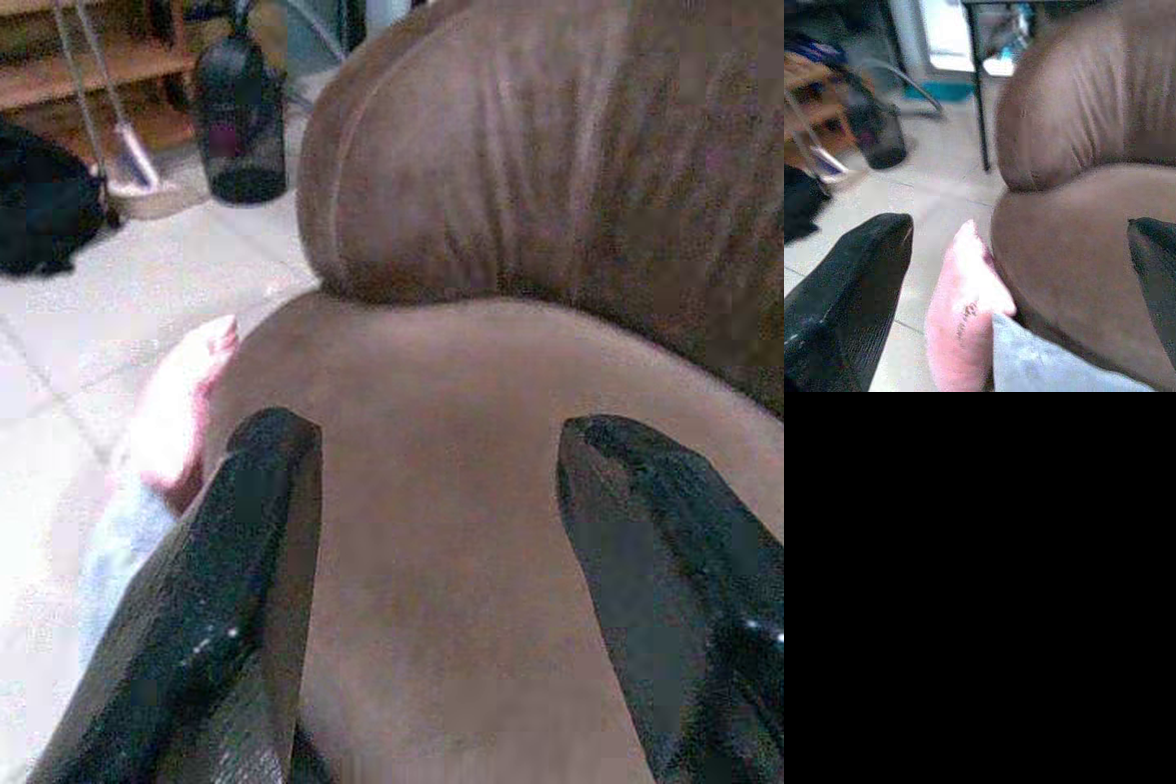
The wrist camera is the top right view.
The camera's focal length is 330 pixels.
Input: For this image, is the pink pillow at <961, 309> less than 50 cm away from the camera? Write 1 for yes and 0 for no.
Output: 0
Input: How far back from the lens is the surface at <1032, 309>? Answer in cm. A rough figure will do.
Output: Approximately 59 cm.
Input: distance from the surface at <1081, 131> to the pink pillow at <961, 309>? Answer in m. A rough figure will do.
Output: Estimated: 0.47 m.
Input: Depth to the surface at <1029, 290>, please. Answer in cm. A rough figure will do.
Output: Depth: 59 cm.
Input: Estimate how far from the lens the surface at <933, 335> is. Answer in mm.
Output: About 767 mm from the camera.
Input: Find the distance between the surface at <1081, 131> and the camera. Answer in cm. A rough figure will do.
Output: The depth is 75 cm.
